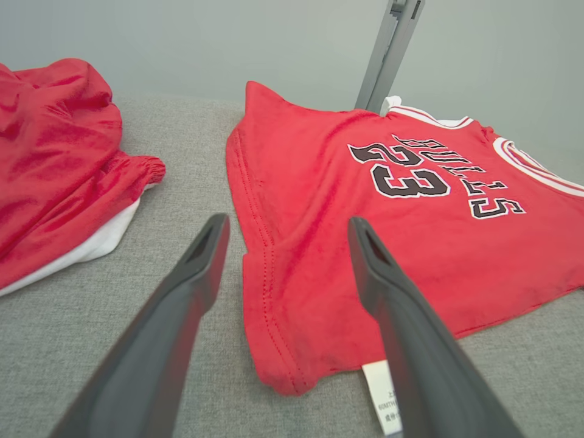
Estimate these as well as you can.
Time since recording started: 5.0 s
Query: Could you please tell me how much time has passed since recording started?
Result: 5.0 s
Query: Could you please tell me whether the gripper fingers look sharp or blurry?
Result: They look blurry.
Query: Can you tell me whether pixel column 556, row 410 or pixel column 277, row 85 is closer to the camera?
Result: pixel column 556, row 410
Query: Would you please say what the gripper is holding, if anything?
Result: The gripper does not appear to be holding anything, as its fingers are open.
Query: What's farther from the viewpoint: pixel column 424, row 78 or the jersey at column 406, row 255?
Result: pixel column 424, row 78
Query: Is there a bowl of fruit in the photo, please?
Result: No, there isn't.
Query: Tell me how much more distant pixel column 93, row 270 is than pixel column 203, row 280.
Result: 8.7 centimetres
